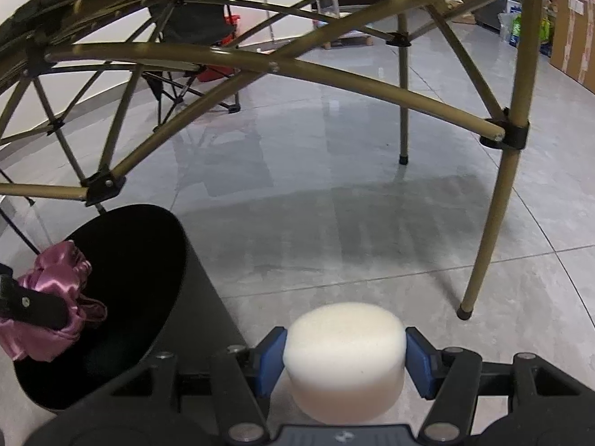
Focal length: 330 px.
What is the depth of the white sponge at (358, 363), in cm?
12.4
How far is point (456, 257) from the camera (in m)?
0.57
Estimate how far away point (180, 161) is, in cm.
87.7
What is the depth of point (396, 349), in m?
0.12
